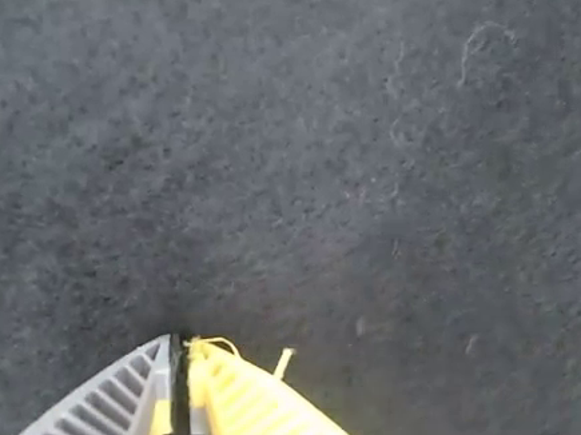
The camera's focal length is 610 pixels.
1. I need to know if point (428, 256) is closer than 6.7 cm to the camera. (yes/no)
no
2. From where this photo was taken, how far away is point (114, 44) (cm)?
about 10.2 cm
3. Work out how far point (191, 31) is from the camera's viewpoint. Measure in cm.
about 10.3 cm
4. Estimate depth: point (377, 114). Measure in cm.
about 11.2 cm
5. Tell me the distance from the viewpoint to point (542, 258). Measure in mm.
about 127 mm
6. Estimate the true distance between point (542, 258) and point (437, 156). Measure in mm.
about 32 mm
